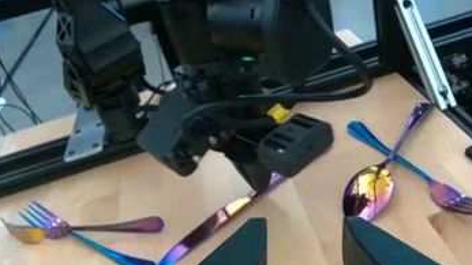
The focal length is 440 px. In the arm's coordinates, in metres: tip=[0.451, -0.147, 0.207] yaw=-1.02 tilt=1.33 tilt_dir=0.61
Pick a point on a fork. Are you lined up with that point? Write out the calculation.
Fork: pixel (55, 224)
Going straight down, the gripper lands: below the image
Offset right in the image ≈ -0.297 m
Offset up in the image ≈ 0.275 m
Image right, in the arm's axes = (cos(yaw), sin(yaw)) = (cos(-1.02), sin(-1.02)) = (0.523, -0.852)
Image up, in the arm's axes = (-sin(yaw), cos(yaw)) = (0.852, 0.523)
Move = offset right × image right + offset up × image up = -0.297 × (0.523, -0.852) + 0.275 × (0.852, 0.523) = (0.079, 0.397) m
New position = tip + move = (0.451, -0.147) + (0.079, 0.397) = (0.530, 0.250) m
Distance to move = √(0.079² + 0.397²) = 0.405 m
Lined up (within 0.02 m)? 0.405 ≥ 0.02, so no
